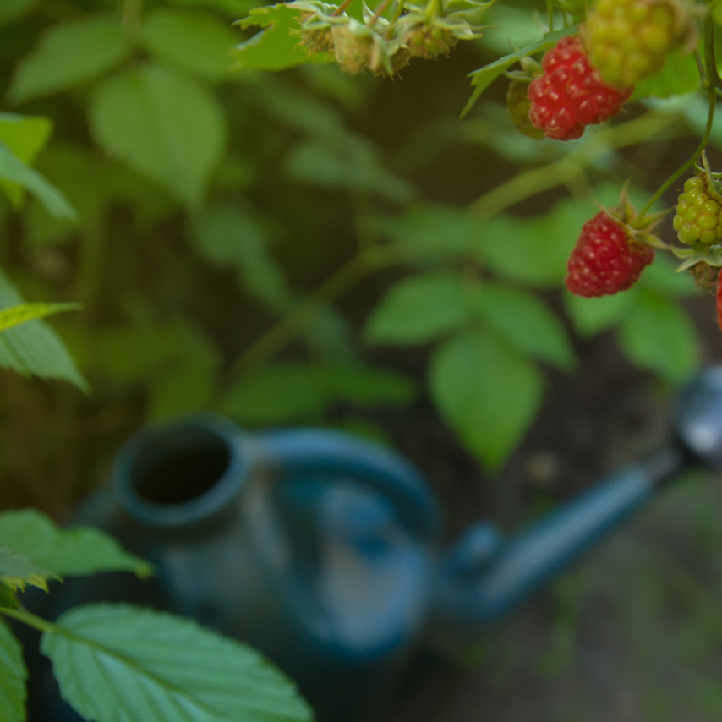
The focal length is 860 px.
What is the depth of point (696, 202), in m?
0.17
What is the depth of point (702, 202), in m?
0.17
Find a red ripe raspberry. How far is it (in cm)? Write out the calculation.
Pixel: (571, 92)
Edge pixels: (568, 35), (573, 139)
Span in pixels = sqrt((573 - 568)^2 + (139 - 35)^2) = 104 px
Actual span: about 2.0 cm
Distance from the camera = focal length * actual span / span in pixels = 860 * 2.0 / 104 = 16.5 cm
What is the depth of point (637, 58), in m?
0.14
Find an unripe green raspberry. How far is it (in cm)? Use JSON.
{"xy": [704, 216], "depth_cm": 16.8}
